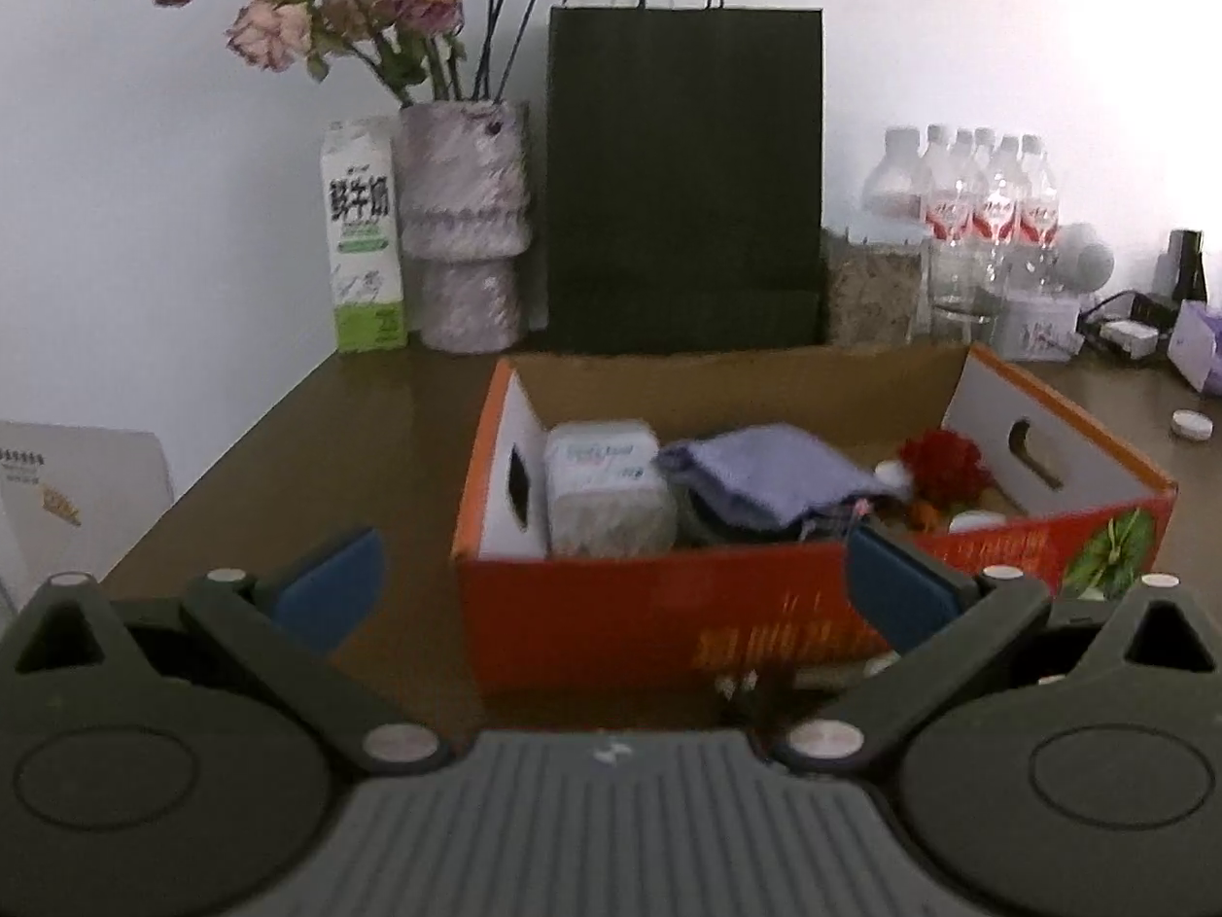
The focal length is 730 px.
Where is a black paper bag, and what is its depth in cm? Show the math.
Location: (685, 178)
Edge pixels: (542, 136), (822, 133)
Size in the image = √((822 - 542)² + (136 - 133)²) = 280 px
True size ≈ 25.5 cm
Distance from the camera = focal length × true size / size in the image = 730 × 25.5 / 280 = 66.5 cm
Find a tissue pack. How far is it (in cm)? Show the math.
Location: (608, 479)
Edge pixels: (547, 493), (668, 487)
Size in the image = √((668 - 547)² + (493 - 487)²) = 121 px
True size ≈ 6.1 cm
Distance from the camera = focal length × true size / size in the image = 730 × 6.1 / 121 = 36.8 cm
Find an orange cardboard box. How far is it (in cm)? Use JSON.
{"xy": [719, 616], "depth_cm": 26.0}
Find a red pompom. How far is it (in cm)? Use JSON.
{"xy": [943, 465], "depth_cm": 40.2}
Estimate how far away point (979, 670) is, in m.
0.07
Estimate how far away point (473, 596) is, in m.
0.25
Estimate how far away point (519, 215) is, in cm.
67.5
